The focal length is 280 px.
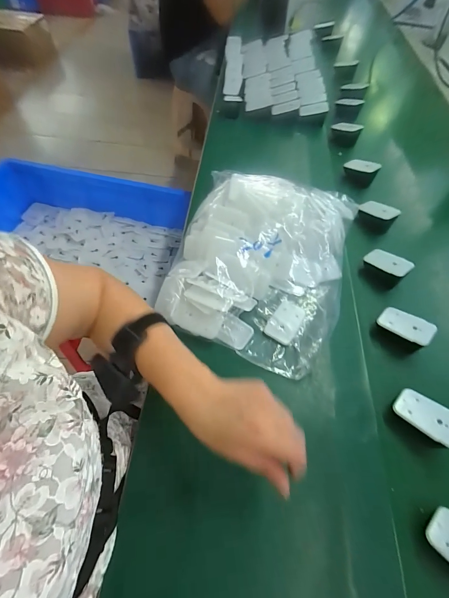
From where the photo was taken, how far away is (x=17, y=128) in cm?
172.6

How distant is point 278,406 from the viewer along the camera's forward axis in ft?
0.890

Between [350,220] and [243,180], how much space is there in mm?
204

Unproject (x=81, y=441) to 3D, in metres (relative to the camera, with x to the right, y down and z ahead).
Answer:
(-0.100, 0.100, 0.199)

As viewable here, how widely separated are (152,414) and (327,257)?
35.8cm

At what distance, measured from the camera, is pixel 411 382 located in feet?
1.295

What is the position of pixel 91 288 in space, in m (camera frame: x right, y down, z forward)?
(-0.149, -0.012, 0.317)

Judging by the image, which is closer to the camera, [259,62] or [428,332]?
[428,332]

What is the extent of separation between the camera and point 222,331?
409mm

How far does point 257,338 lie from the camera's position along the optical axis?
41.8 cm

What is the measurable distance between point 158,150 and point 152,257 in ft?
4.309

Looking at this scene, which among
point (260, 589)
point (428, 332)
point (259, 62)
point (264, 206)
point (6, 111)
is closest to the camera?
point (260, 589)

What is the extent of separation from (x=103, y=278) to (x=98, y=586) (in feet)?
1.002

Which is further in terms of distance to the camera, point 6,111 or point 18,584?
point 6,111

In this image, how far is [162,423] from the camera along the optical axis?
425 mm

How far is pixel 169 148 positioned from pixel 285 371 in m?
1.766

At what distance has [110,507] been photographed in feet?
0.972

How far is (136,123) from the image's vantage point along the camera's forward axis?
188.7cm

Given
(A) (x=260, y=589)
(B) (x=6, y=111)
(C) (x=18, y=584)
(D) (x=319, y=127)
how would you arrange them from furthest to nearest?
(B) (x=6, y=111) > (D) (x=319, y=127) > (A) (x=260, y=589) > (C) (x=18, y=584)

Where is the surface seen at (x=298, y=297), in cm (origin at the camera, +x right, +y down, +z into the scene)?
(11.9, -0.2, 45.3)

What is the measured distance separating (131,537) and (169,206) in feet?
2.354

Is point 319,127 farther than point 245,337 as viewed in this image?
Yes

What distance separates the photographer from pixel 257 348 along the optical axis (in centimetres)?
41.0
